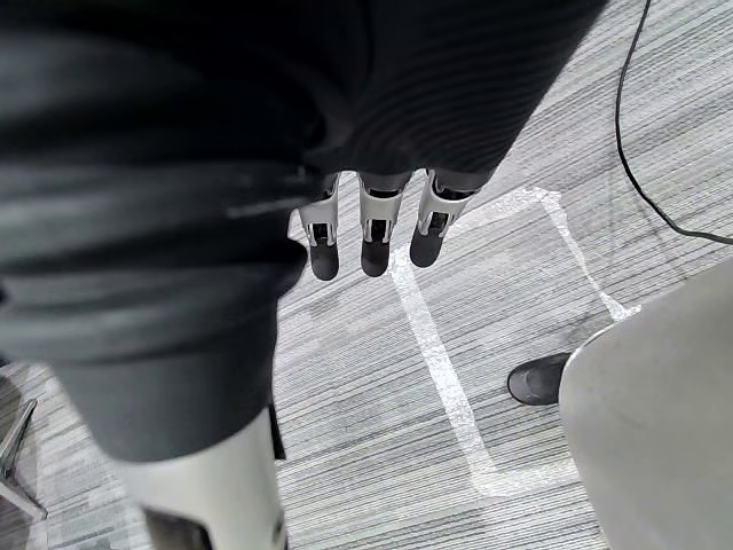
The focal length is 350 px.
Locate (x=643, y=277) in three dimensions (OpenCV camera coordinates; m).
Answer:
(0.404, -0.017, 0.487)

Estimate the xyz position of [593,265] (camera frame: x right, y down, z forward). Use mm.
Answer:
(351, -36, 513)

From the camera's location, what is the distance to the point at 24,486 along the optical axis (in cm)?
104.8

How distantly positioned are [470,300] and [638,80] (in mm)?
421

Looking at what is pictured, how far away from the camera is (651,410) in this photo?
0.519 feet

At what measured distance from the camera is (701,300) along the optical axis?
0.153 meters

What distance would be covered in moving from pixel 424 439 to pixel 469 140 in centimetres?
57.7

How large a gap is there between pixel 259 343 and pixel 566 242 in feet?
1.923

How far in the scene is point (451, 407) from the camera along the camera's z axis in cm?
56.4

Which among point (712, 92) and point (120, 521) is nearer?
point (712, 92)

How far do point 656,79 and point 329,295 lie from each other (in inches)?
24.87

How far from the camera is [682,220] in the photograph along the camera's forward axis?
1.569 ft

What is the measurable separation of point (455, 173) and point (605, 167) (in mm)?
572

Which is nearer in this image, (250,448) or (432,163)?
(250,448)

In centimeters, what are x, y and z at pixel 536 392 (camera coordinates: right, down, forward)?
(26.4, 15.1, 50.9)

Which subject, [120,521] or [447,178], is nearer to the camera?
[447,178]

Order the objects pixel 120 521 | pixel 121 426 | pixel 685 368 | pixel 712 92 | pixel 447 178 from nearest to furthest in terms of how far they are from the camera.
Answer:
pixel 121 426, pixel 447 178, pixel 685 368, pixel 712 92, pixel 120 521

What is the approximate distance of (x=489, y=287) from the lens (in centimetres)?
56.8

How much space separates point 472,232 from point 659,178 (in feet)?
0.868

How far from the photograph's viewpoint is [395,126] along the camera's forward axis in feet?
0.232

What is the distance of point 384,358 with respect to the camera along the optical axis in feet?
2.044

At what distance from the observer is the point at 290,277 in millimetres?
61

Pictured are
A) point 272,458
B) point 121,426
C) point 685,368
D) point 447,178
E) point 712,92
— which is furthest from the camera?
point 712,92
